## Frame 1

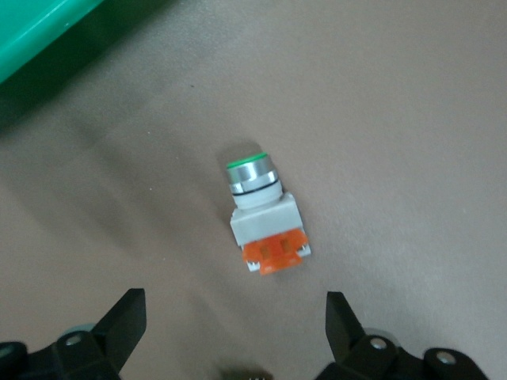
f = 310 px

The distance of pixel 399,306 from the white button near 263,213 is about 11.8 cm.
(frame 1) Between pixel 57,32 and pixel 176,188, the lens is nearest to pixel 57,32.
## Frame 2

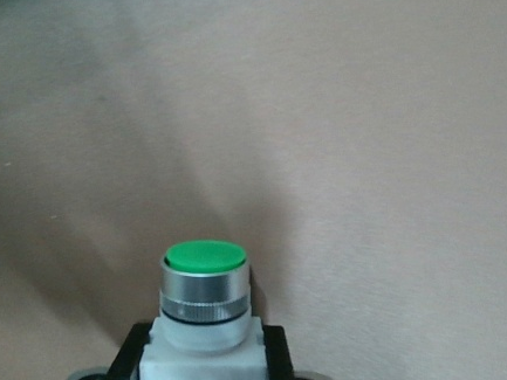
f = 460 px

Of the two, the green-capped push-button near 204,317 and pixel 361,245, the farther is pixel 361,245.
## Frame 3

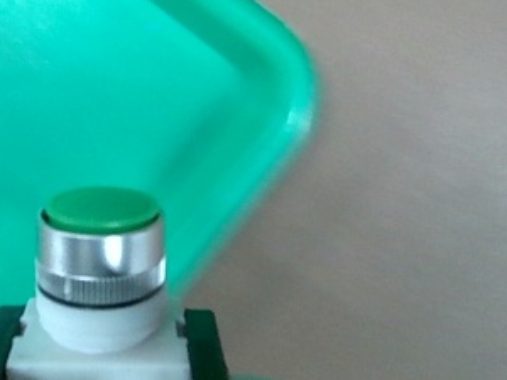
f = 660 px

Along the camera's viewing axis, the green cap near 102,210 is 13.3 cm out.
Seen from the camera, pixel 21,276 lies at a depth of 25.6 cm.
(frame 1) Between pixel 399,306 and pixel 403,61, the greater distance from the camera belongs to pixel 399,306.
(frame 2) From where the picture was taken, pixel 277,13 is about 14.0 cm away.
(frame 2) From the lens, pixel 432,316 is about 16.7 cm away.
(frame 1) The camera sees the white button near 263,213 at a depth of 16.1 cm.
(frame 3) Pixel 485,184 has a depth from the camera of 26.5 cm.
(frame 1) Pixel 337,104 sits 17.6 cm from the camera.
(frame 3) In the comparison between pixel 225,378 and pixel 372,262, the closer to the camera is pixel 225,378.
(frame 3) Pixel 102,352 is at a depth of 13.1 cm.
